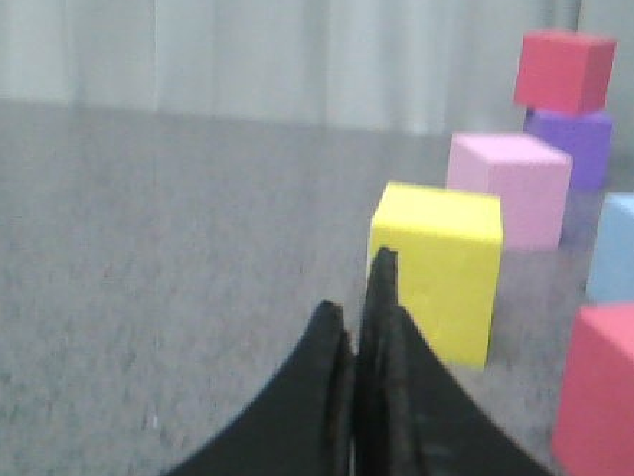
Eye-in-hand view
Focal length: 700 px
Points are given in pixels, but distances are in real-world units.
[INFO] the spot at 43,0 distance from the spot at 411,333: 745 mm.
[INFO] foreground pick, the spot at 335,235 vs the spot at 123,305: The spot at 123,305.
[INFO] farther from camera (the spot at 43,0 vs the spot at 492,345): The spot at 43,0.
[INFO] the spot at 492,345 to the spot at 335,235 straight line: 153 mm.
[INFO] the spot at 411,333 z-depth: 110 mm.
